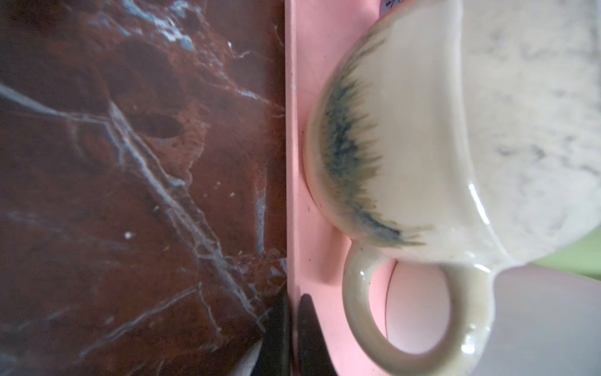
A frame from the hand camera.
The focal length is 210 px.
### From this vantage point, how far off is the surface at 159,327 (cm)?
The surface at 159,327 sits about 7.4 centimetres away.

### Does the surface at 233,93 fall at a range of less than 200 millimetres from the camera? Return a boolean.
True

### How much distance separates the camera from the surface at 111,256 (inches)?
The depth is 2.7 inches.

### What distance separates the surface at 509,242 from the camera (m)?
0.054 metres, roughly.

